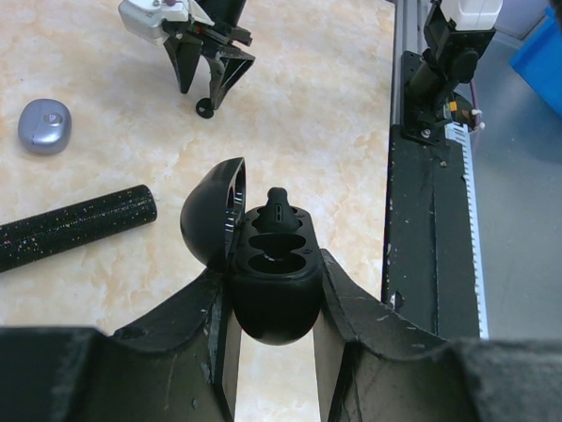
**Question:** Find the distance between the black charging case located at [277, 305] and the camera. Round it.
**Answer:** I'd estimate 10 centimeters.

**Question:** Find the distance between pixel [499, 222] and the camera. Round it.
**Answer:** I'd estimate 56 centimeters.

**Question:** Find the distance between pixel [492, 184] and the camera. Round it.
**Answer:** I'd estimate 59 centimeters.

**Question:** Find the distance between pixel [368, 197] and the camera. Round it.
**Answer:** I'd estimate 52 centimeters.

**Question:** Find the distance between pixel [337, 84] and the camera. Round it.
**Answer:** I'd estimate 61 centimeters.

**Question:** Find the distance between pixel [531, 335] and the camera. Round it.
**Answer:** I'd estimate 48 centimeters.

